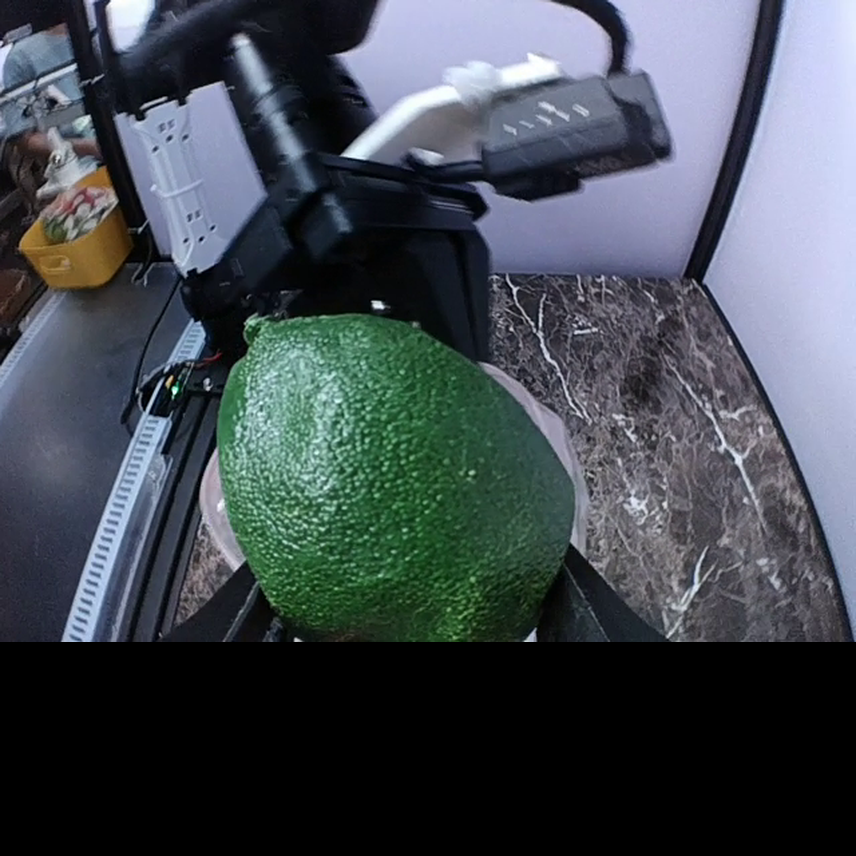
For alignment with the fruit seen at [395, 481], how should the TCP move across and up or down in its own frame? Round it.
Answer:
0 cm to the left, 4 cm up.
